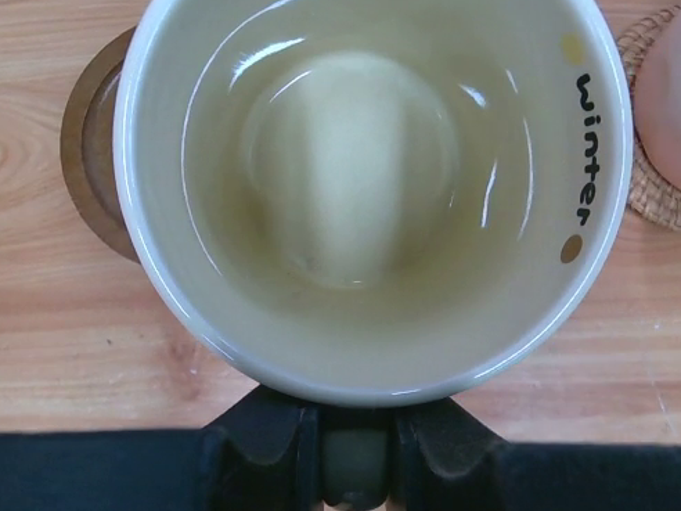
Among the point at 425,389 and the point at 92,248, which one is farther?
the point at 92,248

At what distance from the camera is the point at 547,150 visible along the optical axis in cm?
11.0

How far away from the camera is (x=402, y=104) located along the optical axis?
0.14 meters

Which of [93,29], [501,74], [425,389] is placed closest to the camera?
[425,389]

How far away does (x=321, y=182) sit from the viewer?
139mm

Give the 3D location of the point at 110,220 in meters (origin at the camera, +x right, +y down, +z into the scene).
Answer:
(-0.094, -0.014, 0.225)

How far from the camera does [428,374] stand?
94mm

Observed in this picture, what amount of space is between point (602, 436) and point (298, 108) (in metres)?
0.18

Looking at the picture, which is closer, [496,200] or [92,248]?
[496,200]

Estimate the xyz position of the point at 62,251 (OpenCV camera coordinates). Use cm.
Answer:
(-11.9, -0.2, 23.5)

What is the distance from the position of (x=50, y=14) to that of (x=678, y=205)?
28.3 centimetres

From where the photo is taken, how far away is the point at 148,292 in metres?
0.23

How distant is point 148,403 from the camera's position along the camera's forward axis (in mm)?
227

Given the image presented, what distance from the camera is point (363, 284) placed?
0.14m

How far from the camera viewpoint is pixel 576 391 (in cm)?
21.8

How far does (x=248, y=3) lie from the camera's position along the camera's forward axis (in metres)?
0.11

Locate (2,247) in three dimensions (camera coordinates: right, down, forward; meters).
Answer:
(-0.146, -0.003, 0.237)

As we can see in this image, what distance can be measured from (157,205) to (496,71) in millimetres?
75

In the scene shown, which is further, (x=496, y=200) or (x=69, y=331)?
(x=69, y=331)

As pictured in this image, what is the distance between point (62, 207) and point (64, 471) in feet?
0.76

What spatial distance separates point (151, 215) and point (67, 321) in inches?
6.61

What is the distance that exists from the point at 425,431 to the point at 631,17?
23.0 cm

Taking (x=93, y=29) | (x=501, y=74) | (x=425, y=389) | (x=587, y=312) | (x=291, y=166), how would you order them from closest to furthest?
(x=425, y=389) < (x=501, y=74) < (x=291, y=166) < (x=587, y=312) < (x=93, y=29)
